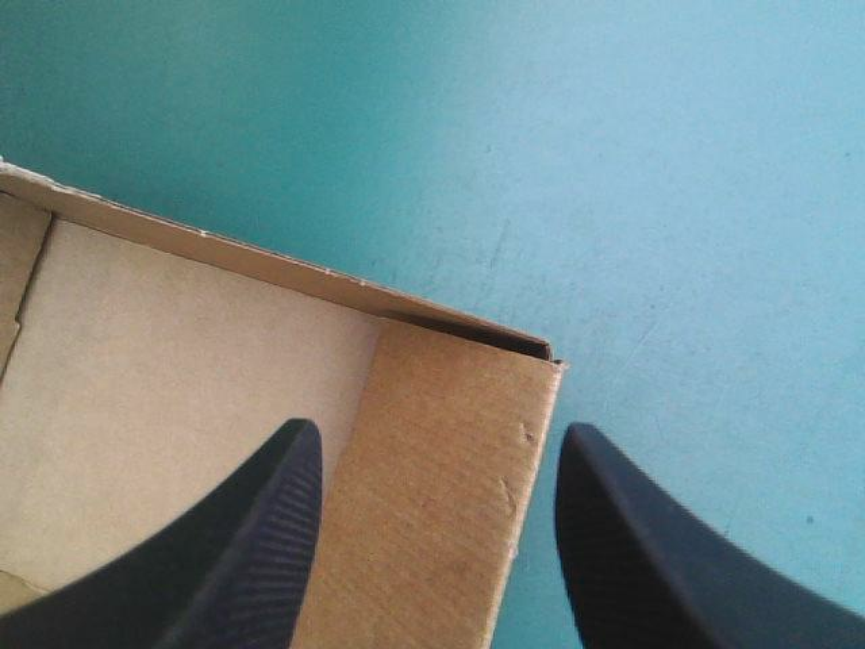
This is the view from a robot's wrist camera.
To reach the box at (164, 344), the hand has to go left.
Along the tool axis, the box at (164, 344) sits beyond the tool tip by 7.6 inches.
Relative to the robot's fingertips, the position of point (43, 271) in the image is higher.
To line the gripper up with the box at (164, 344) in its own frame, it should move 5.2 inches left and 2.6 inches down.
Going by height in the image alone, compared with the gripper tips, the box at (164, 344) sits higher.
